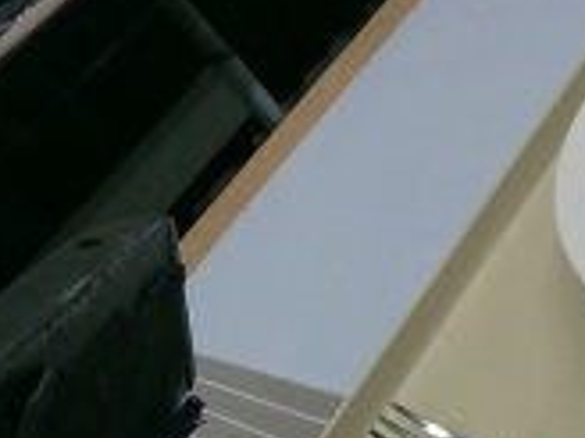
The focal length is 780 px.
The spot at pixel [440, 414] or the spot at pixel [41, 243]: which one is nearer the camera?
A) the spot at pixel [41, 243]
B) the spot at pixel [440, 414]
B
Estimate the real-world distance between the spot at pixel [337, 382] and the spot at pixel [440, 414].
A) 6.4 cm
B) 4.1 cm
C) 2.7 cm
A
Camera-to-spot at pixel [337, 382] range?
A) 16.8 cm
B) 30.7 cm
B
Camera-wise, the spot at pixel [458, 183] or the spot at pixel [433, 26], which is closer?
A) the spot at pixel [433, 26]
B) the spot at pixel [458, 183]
B
